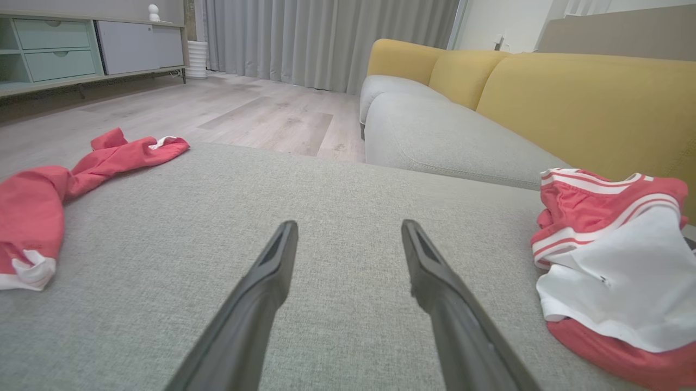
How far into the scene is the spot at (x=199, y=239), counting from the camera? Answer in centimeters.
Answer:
22.5 centimeters
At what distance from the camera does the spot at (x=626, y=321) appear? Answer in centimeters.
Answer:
16.9 centimeters
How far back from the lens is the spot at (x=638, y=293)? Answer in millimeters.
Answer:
167 millimeters
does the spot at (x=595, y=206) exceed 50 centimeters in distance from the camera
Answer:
no
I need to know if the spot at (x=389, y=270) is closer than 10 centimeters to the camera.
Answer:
no
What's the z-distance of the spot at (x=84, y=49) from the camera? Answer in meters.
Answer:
1.459 meters
